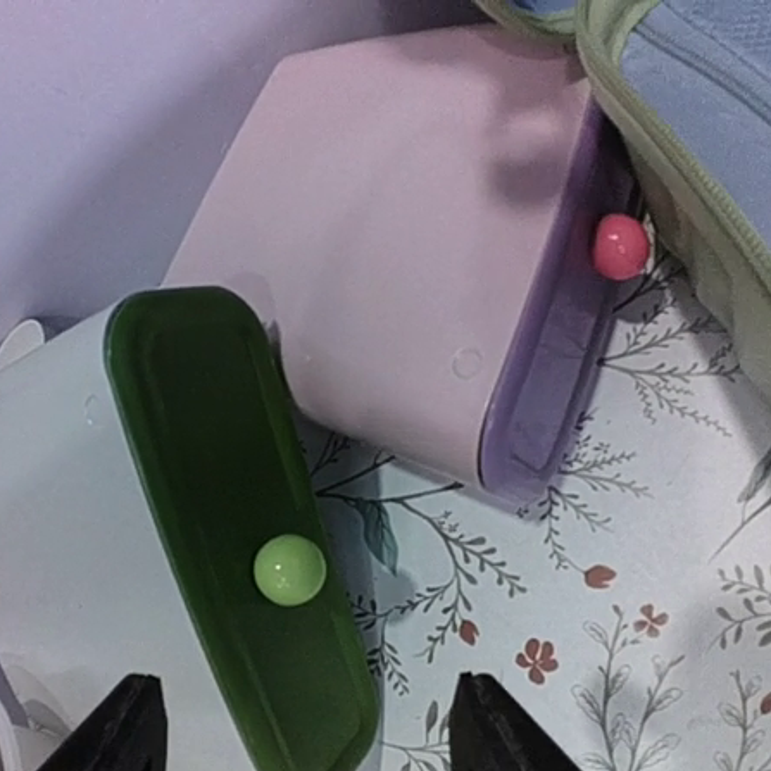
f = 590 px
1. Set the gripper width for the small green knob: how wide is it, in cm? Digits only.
2.3
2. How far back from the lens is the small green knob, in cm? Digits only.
18.3
